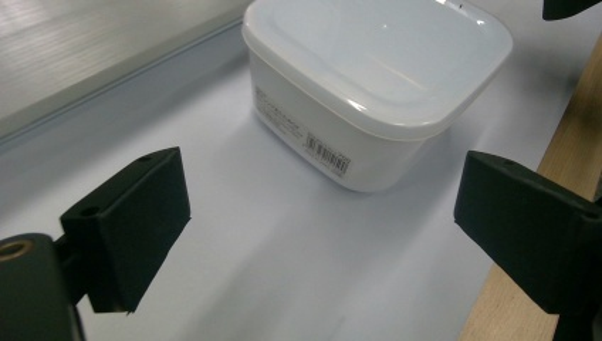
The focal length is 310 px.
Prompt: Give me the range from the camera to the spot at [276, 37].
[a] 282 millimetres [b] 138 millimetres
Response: [b] 138 millimetres

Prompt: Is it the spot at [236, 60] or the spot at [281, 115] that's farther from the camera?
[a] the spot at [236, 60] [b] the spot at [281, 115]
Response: [a] the spot at [236, 60]

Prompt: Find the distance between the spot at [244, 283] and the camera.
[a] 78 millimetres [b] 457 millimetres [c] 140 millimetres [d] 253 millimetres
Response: [c] 140 millimetres

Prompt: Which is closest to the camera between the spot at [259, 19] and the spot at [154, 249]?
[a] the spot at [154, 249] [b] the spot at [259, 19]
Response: [a] the spot at [154, 249]

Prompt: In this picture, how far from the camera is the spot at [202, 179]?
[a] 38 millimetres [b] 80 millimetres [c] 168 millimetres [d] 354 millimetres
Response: [c] 168 millimetres

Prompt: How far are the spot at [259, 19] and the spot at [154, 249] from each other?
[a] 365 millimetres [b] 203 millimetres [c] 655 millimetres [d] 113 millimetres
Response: [d] 113 millimetres

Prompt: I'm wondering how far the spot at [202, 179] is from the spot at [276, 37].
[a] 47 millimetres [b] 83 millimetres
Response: [b] 83 millimetres

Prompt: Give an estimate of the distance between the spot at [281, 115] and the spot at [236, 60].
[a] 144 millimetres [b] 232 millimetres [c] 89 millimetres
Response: [c] 89 millimetres

